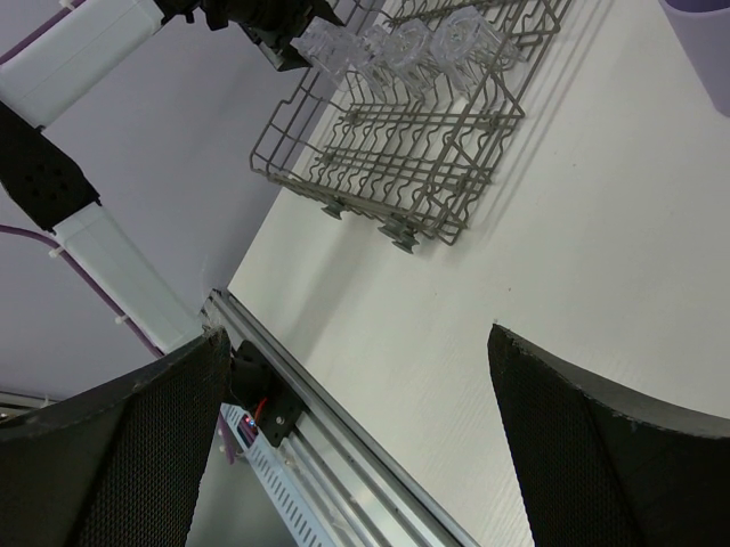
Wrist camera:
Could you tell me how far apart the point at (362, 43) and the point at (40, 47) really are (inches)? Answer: Straight line: 15 inches.
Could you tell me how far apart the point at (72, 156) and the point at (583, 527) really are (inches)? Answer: Straight line: 32 inches.
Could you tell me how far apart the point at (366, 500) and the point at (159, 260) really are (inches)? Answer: Straight line: 23 inches.
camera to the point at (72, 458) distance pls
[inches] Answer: 3 inches from the camera.
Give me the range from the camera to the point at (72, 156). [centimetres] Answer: Approximately 68 centimetres.
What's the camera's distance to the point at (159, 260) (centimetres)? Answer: The point at (159, 260) sits about 81 centimetres away.
